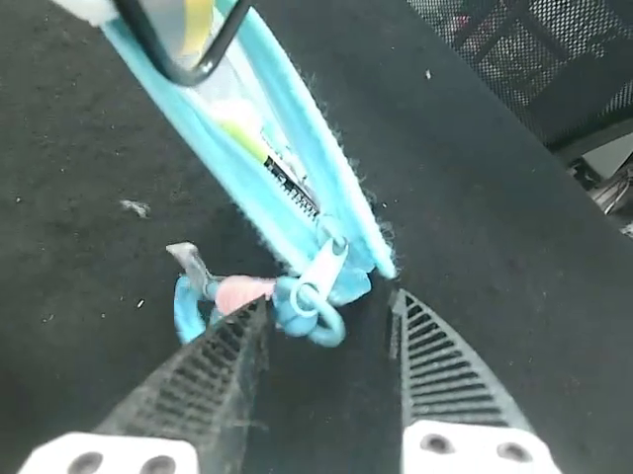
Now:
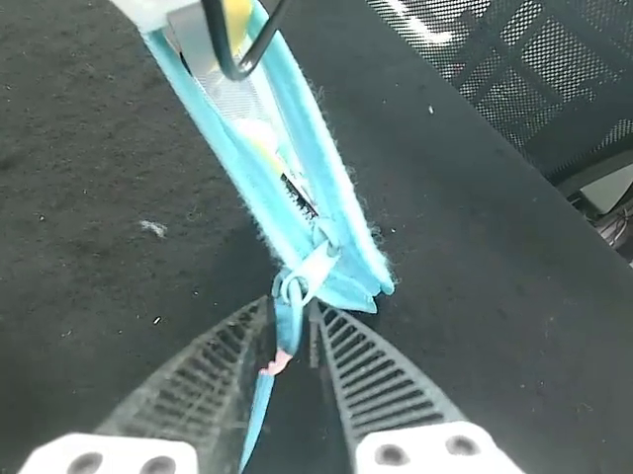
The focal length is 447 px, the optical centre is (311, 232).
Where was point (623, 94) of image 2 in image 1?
out of view
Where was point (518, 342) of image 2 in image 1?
[509, 318]
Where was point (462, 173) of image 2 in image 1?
[460, 142]
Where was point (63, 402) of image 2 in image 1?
[48, 387]
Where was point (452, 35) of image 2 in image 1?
out of view
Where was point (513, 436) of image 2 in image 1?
hidden
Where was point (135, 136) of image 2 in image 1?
[115, 108]
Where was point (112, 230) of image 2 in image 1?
[92, 210]
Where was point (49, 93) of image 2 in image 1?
[23, 62]
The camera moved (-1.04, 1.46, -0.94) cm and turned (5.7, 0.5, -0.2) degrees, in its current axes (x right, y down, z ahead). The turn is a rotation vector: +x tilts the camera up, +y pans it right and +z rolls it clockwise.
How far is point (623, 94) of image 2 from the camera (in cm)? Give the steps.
Same point in image 1: out of view, so can't triangulate
Estimated depth: about 40.9 cm
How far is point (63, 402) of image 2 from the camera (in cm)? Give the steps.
Same point in image 1: (48, 387)
Lens distortion: small
Corrected for the turn = (48, 387) rotated by (-5.7, -0.5, 0.2) degrees = (31, 439)
Shift in y = 439 - 402 = 37 px
Pixels from centre = 439 - 232 = 207 px
Depth = (focal length * move down - pixels from centre * move ahead) / shift = (447 * 1.46 - 207 * (-0.94)) / 37 = (652.62 - (-194.58)) / 37 = 847.2 / 37 = 22.9 cm
